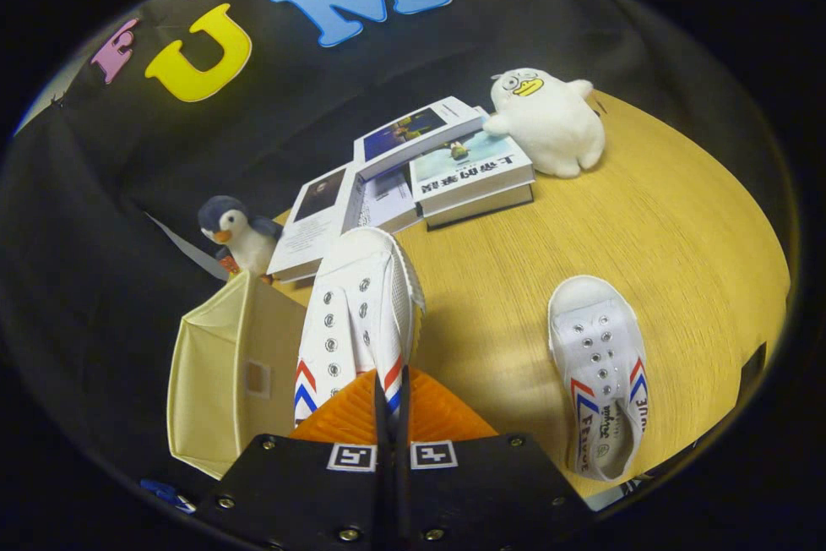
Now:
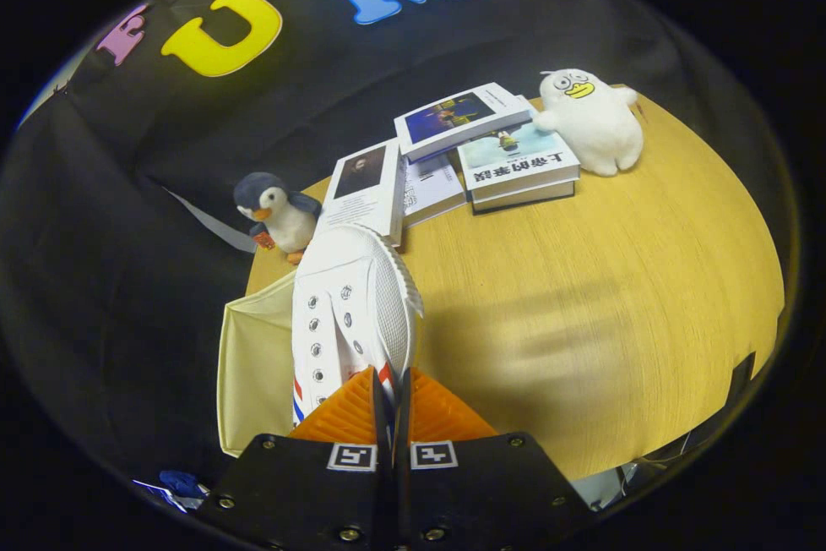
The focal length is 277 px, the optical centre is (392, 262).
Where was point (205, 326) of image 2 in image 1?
hidden
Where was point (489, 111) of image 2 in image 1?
[441, 123]
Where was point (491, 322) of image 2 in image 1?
[446, 340]
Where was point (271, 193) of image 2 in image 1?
[231, 215]
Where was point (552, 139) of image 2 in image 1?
[505, 144]
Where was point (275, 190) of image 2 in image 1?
[235, 213]
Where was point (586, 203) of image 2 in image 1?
[547, 208]
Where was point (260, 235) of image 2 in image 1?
[225, 259]
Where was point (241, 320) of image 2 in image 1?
[196, 333]
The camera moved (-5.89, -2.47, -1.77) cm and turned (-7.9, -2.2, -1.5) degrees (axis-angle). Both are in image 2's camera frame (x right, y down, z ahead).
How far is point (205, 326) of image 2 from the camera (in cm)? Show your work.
Match in image 1: hidden, so can't triangulate
Depth by eye ≈ 80.7 cm
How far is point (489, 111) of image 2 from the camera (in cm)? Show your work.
Match in image 1: (441, 123)
Lens distortion: too large to triangulate
Depth by eye ≈ 38.5 cm
